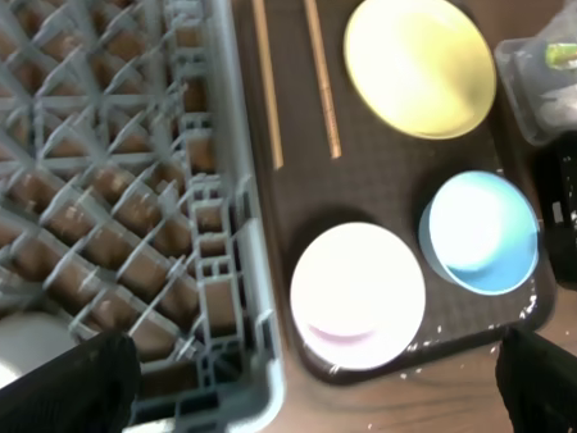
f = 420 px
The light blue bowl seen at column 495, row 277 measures 11.9 cm across.
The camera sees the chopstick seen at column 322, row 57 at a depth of 43.9 cm.
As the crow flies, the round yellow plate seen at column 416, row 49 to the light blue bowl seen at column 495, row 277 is 26.9 cm.
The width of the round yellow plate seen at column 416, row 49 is 18.6 cm.
